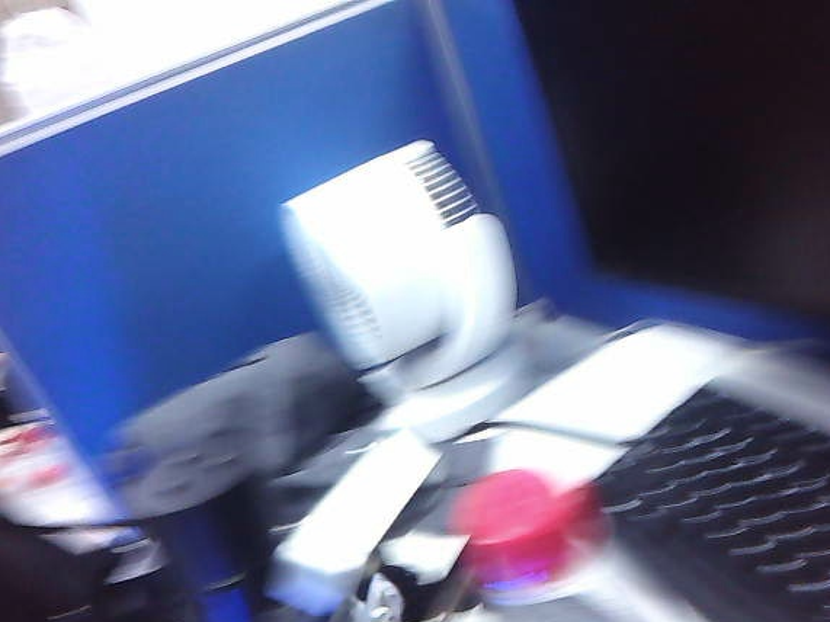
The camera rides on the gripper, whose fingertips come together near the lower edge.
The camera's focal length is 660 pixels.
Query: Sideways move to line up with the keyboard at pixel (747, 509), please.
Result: right: 190 millimetres
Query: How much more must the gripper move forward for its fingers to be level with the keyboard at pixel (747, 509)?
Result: 220 millimetres
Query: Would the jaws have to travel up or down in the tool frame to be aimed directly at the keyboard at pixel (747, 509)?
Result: down
